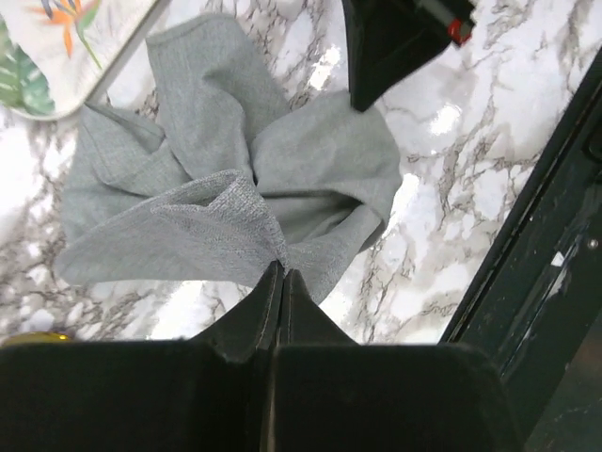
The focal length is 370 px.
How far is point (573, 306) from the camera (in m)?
0.403
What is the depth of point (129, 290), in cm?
35.8
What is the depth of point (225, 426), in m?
0.051
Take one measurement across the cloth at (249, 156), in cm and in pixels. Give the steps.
Actual size: about 28.9 cm
Endpoints: (77, 144), (398, 168)
Size in the image = sqrt((398 - 77)^2 + (168 - 144)^2) = 322 px
